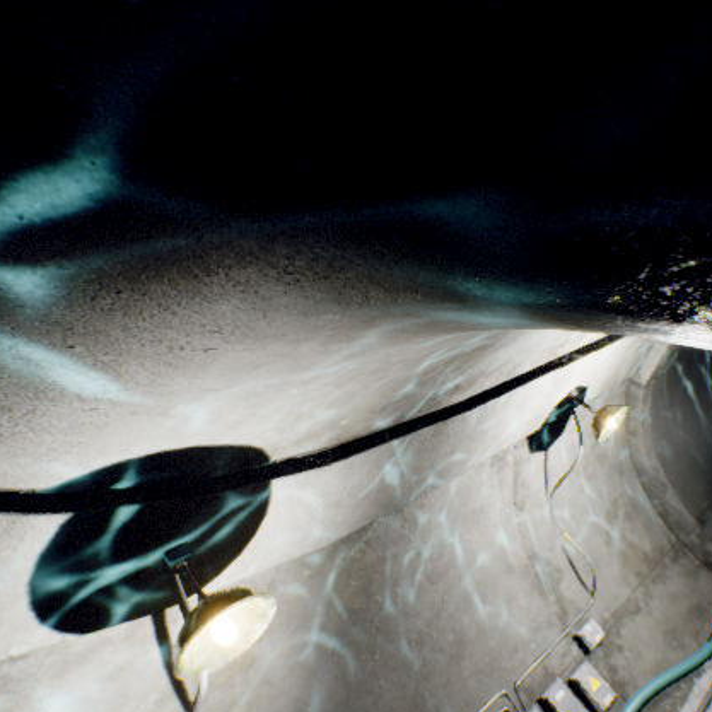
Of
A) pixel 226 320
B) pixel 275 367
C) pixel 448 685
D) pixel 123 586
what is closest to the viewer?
pixel 226 320

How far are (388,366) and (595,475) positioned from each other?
5.10 metres

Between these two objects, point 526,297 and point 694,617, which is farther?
point 694,617

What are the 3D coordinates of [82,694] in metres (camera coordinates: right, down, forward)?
(-1.36, 1.70, 2.73)

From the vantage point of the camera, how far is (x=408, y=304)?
125 cm

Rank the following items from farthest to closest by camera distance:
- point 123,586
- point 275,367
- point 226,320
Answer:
point 123,586 > point 275,367 > point 226,320

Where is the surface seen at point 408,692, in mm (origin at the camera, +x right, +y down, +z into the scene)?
(445, 2773, 4300)

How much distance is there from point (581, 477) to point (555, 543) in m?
0.94

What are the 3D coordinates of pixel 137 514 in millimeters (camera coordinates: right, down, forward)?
(-915, 679, 2341)

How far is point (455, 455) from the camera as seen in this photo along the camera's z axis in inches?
167

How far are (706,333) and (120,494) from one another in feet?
7.23

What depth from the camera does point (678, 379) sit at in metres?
8.04

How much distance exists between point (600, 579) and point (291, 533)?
4360 mm

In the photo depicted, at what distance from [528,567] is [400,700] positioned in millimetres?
1986

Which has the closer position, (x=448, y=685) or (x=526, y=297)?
(x=526, y=297)

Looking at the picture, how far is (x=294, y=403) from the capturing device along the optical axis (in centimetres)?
243

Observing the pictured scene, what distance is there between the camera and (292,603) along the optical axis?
147 inches

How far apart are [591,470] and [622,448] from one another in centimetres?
82

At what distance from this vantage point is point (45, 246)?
1.12 metres

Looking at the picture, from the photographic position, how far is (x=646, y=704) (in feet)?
16.3

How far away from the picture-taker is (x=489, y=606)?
5044 mm

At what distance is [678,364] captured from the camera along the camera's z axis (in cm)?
795

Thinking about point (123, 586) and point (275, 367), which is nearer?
point (275, 367)
